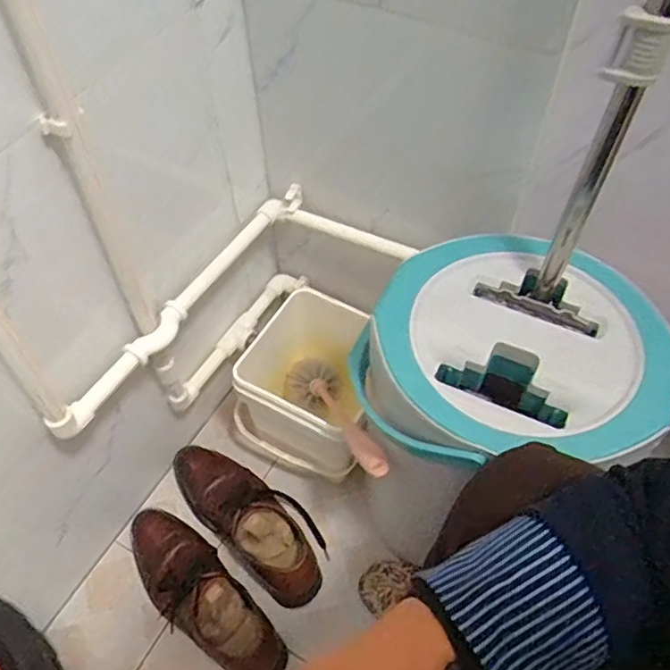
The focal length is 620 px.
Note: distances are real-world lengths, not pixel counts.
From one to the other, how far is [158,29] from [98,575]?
2.251 feet

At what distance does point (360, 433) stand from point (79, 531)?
1.352 feet

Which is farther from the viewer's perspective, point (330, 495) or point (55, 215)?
point (330, 495)

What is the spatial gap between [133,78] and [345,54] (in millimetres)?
241

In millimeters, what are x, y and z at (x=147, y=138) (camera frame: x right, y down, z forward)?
(-232, -243, 771)

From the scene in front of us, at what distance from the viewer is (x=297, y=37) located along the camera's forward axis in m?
0.696

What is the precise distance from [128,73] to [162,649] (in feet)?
2.298

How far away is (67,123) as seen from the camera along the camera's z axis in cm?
50.4

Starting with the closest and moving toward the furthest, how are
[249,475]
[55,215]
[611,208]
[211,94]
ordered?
1. [55,215]
2. [211,94]
3. [611,208]
4. [249,475]

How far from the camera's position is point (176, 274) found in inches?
37.58

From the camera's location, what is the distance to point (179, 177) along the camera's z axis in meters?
0.819

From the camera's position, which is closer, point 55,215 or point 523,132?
point 55,215

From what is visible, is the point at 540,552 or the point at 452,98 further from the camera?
the point at 452,98

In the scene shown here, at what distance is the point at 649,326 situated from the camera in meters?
0.602

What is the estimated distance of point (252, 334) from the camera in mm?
927

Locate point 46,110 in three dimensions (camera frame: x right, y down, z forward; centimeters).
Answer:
(-23.4, -18.2, 50.3)

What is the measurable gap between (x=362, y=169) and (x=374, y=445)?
36.9 centimetres

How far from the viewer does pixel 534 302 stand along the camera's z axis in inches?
24.62

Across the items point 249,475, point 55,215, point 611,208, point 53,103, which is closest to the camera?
point 53,103

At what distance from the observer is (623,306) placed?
61.7 centimetres

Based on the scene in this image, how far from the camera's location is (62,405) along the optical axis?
0.616 metres

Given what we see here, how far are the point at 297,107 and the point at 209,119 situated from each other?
0.381 ft

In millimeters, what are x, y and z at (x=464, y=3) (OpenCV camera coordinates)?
(109, -280, 532)
